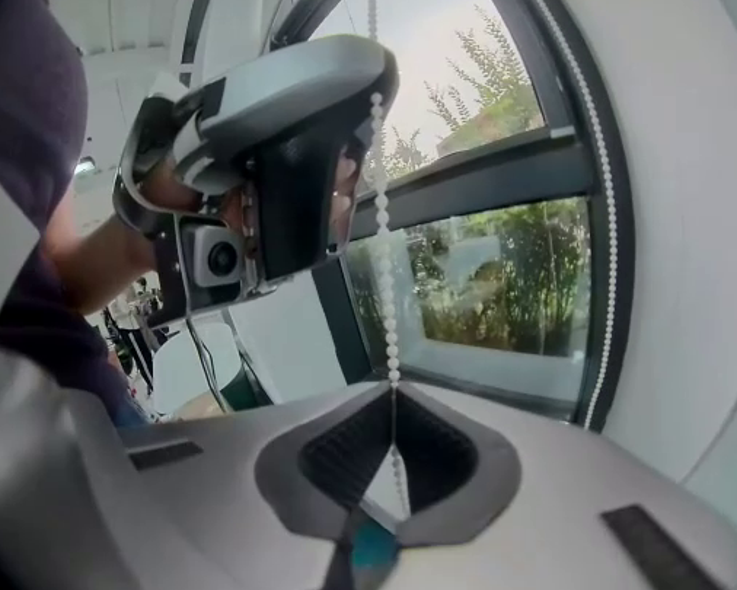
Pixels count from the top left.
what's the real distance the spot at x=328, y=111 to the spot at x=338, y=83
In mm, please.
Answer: 14mm.
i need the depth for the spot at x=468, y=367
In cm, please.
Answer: 69.5cm.
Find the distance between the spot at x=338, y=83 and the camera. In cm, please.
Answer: 6.9cm.
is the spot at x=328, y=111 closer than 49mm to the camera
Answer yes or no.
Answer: No.
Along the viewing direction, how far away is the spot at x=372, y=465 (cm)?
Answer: 7.4cm.
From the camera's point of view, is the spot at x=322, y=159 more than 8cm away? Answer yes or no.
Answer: Yes.
